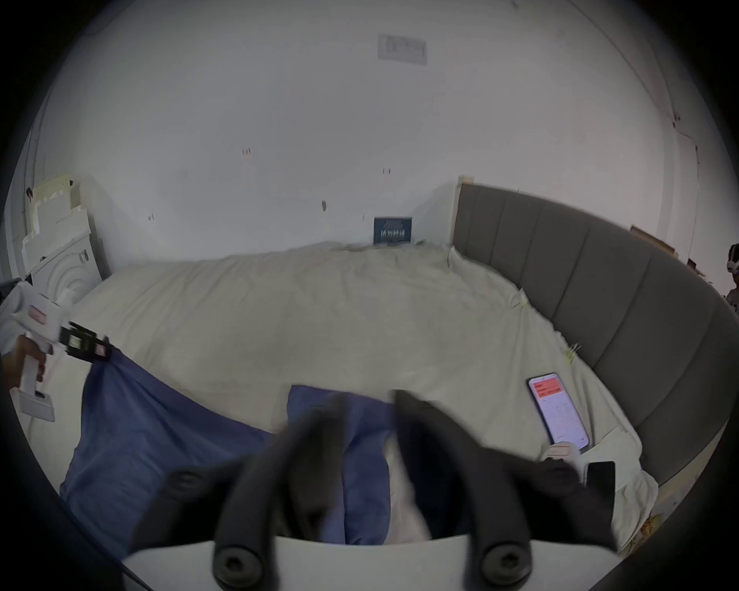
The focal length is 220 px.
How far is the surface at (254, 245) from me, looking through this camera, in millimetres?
Somewhere near 941 millimetres.

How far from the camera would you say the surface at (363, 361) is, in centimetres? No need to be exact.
Roughly 36 centimetres from the viewpoint.

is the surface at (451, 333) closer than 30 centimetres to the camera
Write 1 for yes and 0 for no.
0

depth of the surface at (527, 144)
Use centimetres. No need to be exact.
Somewhere near 80 centimetres.

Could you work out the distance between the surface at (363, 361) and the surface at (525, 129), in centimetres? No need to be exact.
It's about 135 centimetres.

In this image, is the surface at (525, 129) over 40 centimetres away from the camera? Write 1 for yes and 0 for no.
1

